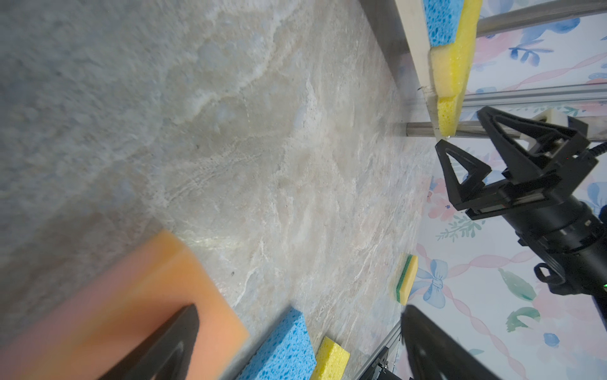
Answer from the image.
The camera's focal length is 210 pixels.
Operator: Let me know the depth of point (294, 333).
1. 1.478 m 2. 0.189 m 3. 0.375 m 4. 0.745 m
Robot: 2.
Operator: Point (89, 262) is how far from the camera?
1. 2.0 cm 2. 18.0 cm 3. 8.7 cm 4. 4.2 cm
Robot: 3.
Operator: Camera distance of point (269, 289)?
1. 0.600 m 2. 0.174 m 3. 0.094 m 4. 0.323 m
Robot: 2.
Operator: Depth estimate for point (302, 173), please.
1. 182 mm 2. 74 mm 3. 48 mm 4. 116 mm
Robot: 1.
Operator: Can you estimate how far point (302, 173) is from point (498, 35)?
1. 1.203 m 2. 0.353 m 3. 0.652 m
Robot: 3.
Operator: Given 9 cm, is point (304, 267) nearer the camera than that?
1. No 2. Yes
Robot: 1.
